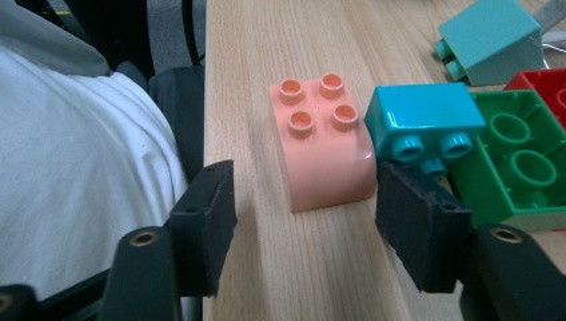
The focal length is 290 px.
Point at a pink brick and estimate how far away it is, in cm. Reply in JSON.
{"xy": [323, 143], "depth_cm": 10.1}
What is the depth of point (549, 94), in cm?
11.3
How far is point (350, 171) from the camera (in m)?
0.10
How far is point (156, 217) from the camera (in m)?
0.15
